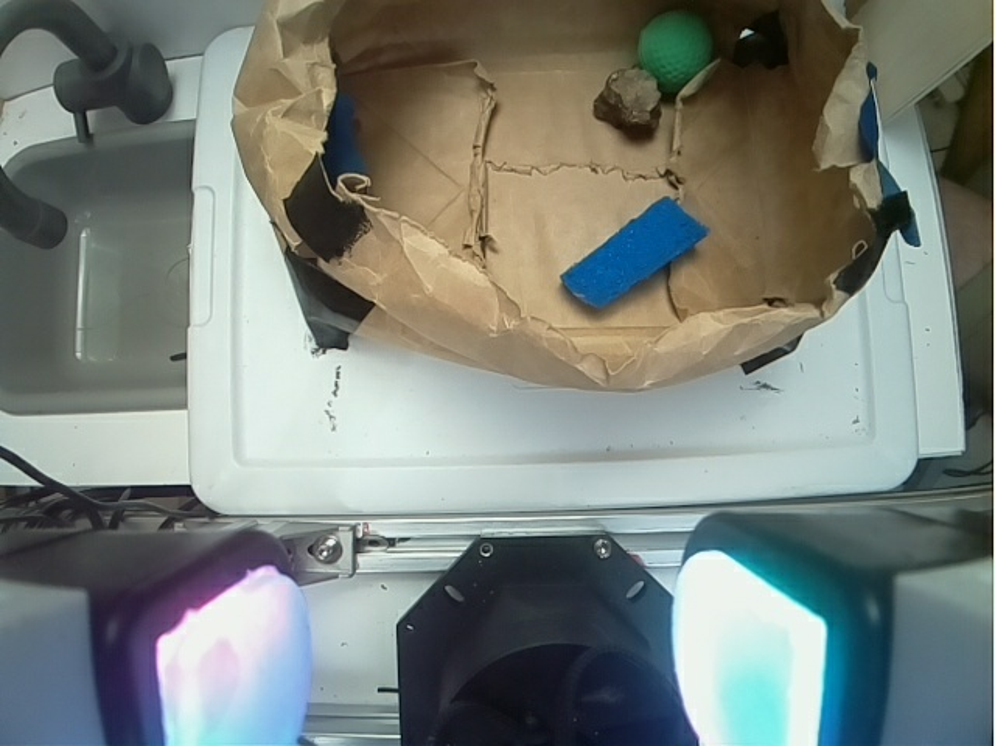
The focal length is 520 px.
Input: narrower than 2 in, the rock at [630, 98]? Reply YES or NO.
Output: YES
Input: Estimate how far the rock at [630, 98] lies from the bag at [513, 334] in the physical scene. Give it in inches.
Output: roughly 7.3 in
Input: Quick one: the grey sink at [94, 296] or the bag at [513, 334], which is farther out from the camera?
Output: the grey sink
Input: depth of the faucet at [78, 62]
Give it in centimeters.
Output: roughly 27.4 cm
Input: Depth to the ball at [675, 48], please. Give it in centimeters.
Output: roughly 26.3 cm
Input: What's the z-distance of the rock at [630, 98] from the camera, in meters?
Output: roughly 0.267 m
